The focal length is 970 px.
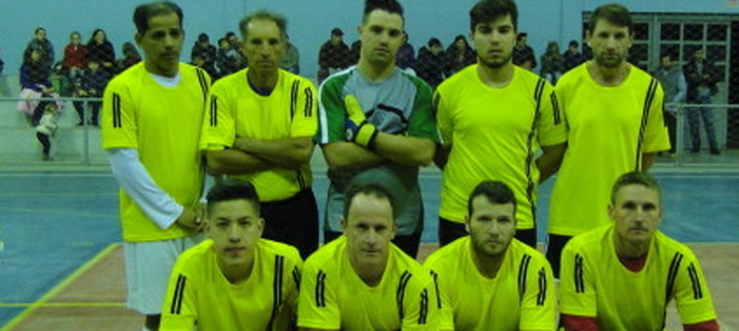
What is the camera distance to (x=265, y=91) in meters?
4.45

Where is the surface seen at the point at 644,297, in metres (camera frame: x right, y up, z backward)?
(1.15, -0.55, -4.00)

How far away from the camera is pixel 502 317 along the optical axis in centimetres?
401

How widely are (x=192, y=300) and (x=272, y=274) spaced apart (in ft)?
1.09

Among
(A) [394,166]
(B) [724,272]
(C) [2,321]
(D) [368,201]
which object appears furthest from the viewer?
(B) [724,272]

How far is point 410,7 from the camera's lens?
19.3 meters

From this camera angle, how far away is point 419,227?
4615mm

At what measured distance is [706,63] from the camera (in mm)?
19351

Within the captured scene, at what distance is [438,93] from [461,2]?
597 inches

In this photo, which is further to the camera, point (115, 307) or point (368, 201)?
point (115, 307)

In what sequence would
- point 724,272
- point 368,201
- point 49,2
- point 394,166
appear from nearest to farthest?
1. point 368,201
2. point 394,166
3. point 724,272
4. point 49,2

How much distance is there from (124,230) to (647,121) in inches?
99.1

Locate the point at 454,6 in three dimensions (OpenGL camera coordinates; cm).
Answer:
(171, 321, -1940)

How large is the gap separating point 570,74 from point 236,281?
1.92 m

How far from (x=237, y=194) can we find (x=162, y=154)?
59 centimetres

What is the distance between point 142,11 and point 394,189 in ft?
4.49

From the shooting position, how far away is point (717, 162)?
15613mm

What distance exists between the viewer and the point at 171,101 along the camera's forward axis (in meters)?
4.27

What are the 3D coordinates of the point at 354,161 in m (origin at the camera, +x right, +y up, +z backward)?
(-0.07, 0.02, -4.43)

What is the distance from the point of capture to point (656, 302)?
158 inches

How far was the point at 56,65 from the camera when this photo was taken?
56.5 feet

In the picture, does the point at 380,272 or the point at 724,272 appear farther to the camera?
the point at 724,272

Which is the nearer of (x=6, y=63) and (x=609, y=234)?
(x=609, y=234)
